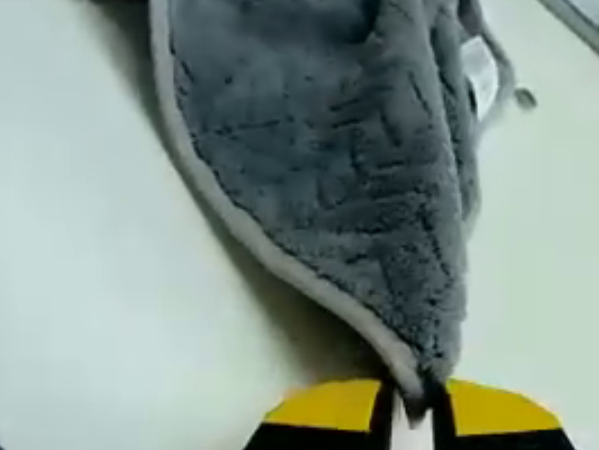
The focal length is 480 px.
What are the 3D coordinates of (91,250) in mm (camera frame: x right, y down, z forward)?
(-58, 9, 123)

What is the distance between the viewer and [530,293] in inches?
7.94

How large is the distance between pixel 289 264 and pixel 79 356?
68mm

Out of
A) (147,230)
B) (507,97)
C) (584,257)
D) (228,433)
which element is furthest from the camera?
(507,97)

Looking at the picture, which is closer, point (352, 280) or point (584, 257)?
point (352, 280)

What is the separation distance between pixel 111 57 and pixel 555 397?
8.77 inches

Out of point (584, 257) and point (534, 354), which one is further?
point (584, 257)

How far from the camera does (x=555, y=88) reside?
45.9cm

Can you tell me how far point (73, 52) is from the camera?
0.520 ft

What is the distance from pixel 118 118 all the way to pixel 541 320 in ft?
0.637

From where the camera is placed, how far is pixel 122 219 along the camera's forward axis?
0.438 ft

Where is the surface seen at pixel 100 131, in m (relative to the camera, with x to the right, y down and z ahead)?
(-0.068, -0.028, 0.147)

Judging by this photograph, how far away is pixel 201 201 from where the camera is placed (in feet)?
0.501

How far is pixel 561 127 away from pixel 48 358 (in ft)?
1.406

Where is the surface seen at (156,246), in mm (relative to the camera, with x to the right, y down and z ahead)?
(-42, 7, 134)

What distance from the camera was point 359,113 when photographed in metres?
0.181

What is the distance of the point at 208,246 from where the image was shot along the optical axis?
0.144m

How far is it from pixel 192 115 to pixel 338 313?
85 mm

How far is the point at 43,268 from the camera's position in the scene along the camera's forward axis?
11.2 centimetres

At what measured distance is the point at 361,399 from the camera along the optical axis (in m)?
0.098

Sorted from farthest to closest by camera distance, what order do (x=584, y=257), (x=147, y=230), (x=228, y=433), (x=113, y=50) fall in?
(x=584, y=257), (x=113, y=50), (x=147, y=230), (x=228, y=433)
